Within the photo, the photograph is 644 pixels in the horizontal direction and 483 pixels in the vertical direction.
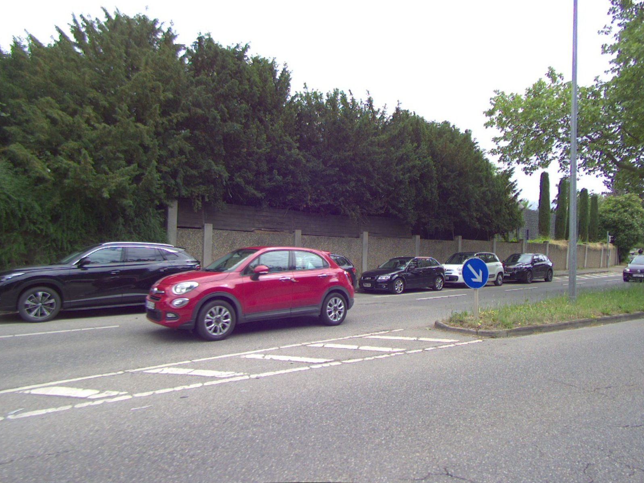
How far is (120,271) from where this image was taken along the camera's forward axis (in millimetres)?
8946

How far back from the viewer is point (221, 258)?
14.8 m

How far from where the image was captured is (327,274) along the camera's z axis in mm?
8057

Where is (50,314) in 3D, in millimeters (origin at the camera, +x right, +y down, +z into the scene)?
(-5917, 1527, 8465)

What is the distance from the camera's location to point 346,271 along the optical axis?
27.6ft

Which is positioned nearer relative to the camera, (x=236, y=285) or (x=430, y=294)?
(x=236, y=285)

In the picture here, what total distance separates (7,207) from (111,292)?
421cm

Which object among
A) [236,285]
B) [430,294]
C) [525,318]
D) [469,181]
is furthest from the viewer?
[469,181]

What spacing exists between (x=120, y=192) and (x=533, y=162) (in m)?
18.4

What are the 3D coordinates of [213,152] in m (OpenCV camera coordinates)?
(-4.01, -3.17, 14.63)

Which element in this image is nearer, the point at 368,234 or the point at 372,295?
the point at 372,295

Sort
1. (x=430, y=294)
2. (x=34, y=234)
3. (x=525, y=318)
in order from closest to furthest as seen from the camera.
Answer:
(x=525, y=318) → (x=34, y=234) → (x=430, y=294)

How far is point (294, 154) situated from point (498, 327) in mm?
10912

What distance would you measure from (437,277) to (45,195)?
14.3m

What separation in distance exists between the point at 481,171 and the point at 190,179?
1708 centimetres

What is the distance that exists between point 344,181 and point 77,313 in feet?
38.9

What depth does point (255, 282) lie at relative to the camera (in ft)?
23.0

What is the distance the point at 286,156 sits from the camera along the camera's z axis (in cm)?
1568

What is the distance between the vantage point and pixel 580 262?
1445 inches

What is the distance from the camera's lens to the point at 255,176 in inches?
610

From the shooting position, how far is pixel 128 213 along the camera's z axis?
12.6 m

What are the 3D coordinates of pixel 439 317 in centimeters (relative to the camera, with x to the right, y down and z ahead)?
(234, 147, 800)

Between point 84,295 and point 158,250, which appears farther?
point 158,250
